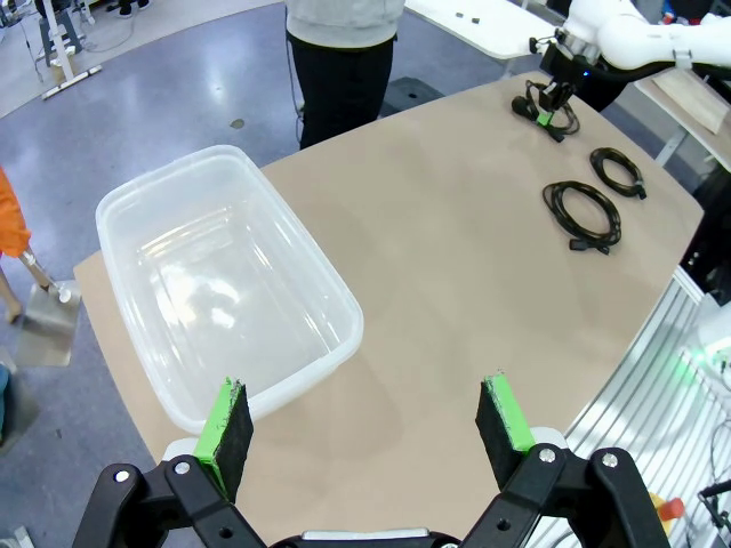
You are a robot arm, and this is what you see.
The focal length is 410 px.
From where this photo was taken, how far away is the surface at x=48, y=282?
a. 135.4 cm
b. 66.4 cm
a. 135.4 cm
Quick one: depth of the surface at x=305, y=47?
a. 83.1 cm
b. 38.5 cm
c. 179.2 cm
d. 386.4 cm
a. 83.1 cm
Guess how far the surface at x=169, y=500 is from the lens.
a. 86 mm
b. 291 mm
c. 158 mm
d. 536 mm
a. 86 mm
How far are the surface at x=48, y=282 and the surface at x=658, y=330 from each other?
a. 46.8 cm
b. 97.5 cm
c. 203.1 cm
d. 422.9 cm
c. 203.1 cm
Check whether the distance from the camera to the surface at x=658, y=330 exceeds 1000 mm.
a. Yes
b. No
b. No
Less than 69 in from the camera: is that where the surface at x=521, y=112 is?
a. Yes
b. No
a. Yes
